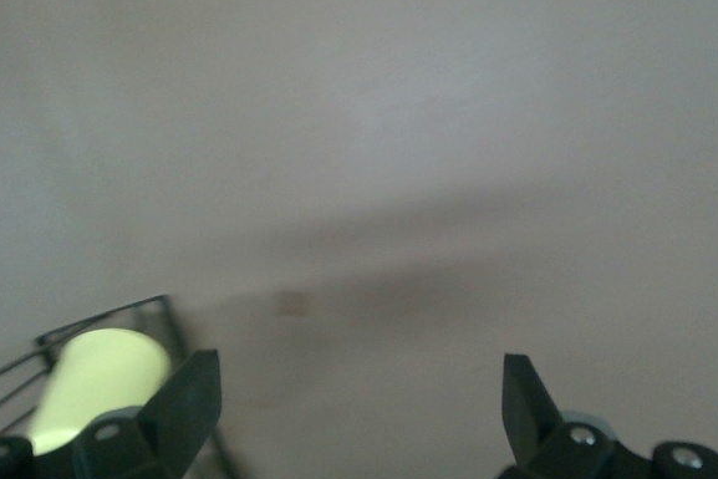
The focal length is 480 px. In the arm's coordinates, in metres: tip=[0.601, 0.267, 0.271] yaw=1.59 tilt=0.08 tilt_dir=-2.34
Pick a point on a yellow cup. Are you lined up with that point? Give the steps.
Yellow cup: pixel (86, 386)
Where the gripper would land: (400, 236)
Error right in the picture ≈ -0.175 m
Error up in the picture ≈ -0.060 m
Picture right, in the arm's axes = (cos(yaw), sin(yaw)) = (cos(1.59), sin(1.59)) = (-0.019, 1.000)
Picture up, in the arm's axes = (-sin(yaw), cos(yaw)) = (-1.000, -0.019)
Move = error right × picture right + error up × picture up = -0.175 × (-0.019, 1.000) + (-0.060) × (-1.000, -0.019) = (0.063, -0.174) m
New position = tip + move = (0.601, 0.267) + (0.063, -0.174) = (0.664, 0.093) m
Distance to move = √(0.063² + (-0.174)²) = 0.185 m
Lined up (within 0.02 m)? 0.185 ≥ 0.02, so no
